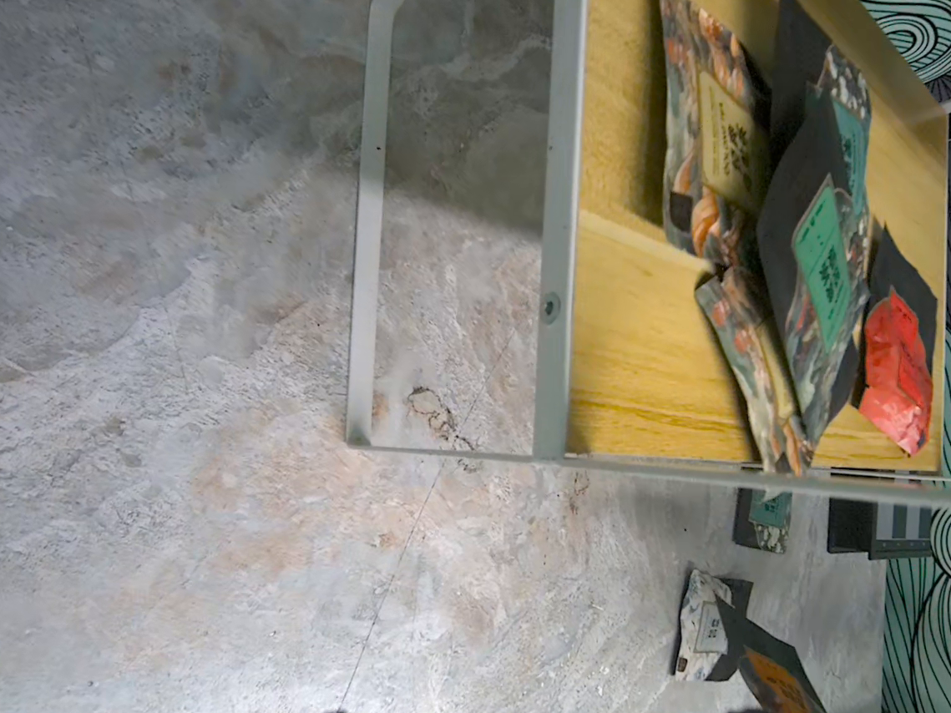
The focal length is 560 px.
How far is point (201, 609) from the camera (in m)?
0.231
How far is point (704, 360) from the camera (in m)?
0.177
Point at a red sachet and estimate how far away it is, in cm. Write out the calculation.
Pixel: (897, 402)
Edges: (893, 440), (902, 300)
Size in pixels = √((902 − 893)² + (440 − 300)²) = 140 px
Actual size ≈ 6.5 cm
Distance = focal length × actual size / size in pixels = 560 × 6.5 / 140 = 26.0 cm
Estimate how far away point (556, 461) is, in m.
0.141
